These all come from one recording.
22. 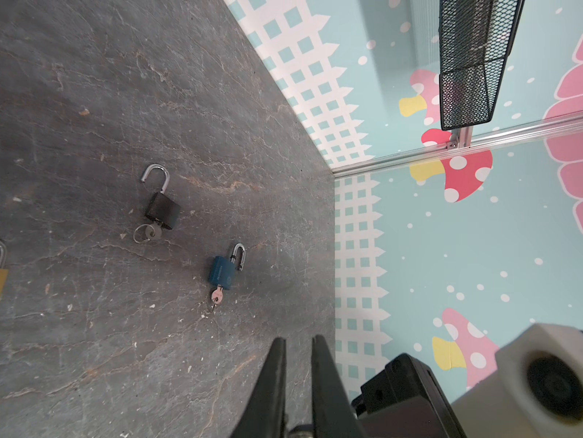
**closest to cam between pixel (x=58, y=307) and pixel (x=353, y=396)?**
pixel (x=58, y=307)

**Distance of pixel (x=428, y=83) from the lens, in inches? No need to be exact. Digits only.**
24

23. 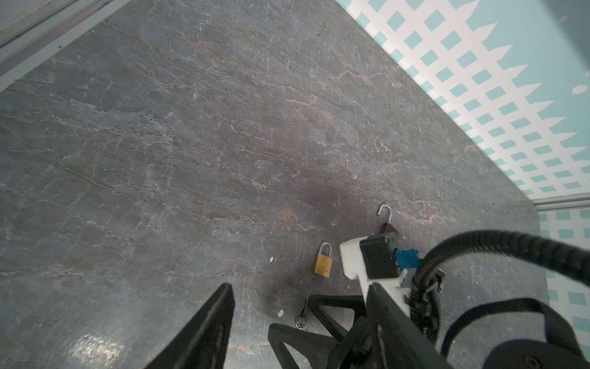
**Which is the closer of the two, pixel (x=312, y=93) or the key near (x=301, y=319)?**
key near (x=301, y=319)

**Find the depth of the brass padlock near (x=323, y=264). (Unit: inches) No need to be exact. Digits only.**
11

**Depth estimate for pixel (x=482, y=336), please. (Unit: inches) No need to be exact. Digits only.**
16

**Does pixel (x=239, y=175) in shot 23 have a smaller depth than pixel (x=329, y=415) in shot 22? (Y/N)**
N

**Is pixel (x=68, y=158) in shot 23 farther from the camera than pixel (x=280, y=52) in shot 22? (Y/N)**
N

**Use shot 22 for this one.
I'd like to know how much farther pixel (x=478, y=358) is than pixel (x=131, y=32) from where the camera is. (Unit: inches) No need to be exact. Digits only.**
13

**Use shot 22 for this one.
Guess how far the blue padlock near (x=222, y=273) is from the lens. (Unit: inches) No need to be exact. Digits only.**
13

